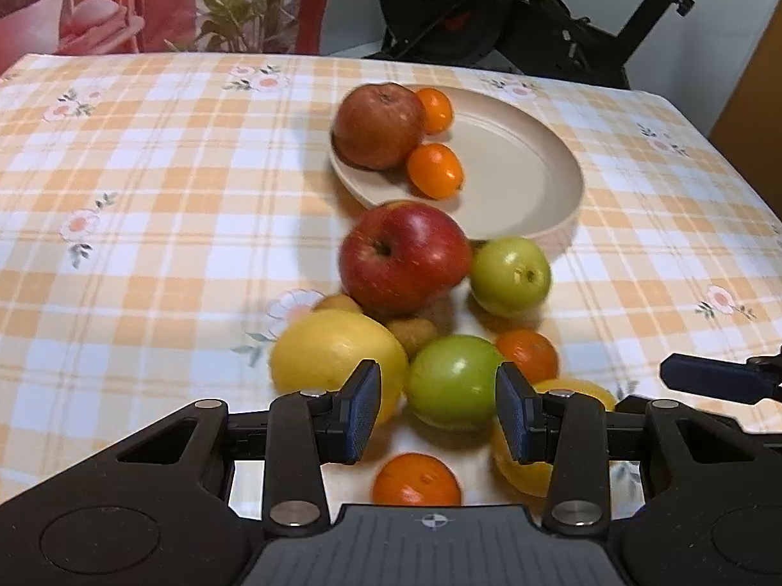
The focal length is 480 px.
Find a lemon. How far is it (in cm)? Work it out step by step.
Position in the image: (322, 346)
Opposite edges: (276, 340), (405, 380)
Size in the image = √((405 - 276)² + (380 - 340)²) = 135 px
True size ≈ 5.8 cm
Depth = focal length × true size / size in the image = 480 × 5.8 / 135 = 20.6 cm
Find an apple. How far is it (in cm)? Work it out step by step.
Position in the image: (404, 254)
Opposite edges: (344, 288), (456, 223)
Size in the image = √((456 - 344)² + (288 - 223)²) = 129 px
True size ≈ 6.6 cm
Depth = focal length × true size / size in the image = 480 × 6.6 / 129 = 24.6 cm
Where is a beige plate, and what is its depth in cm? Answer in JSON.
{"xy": [522, 176], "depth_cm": 38.1}
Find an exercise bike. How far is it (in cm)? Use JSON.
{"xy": [450, 8], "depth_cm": 128.0}
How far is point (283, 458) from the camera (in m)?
0.076
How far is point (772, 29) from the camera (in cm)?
61.3
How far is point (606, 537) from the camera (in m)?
0.056
